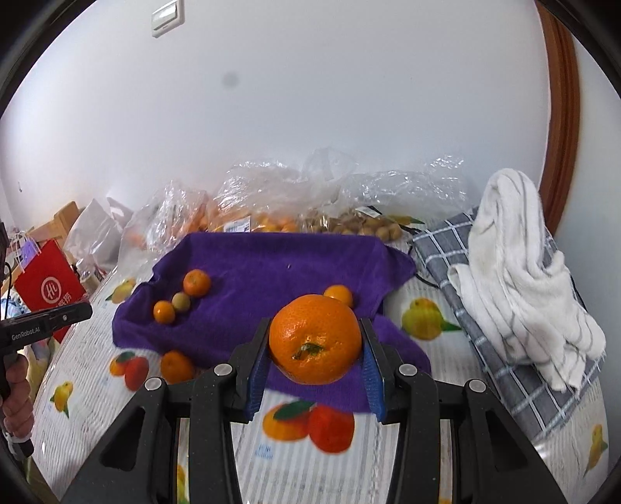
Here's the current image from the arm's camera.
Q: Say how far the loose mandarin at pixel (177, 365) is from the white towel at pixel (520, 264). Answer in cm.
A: 37.0
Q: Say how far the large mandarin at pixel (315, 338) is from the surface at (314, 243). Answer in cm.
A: 26.0
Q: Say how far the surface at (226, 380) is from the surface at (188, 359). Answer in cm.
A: 19.0
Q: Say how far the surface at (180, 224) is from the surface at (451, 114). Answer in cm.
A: 54.3
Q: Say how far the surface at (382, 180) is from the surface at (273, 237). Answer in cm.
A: 17.9
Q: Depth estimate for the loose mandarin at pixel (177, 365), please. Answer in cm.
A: 20.2
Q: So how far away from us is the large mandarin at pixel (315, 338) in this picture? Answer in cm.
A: 9.0
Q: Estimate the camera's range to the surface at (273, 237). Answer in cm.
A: 35.5
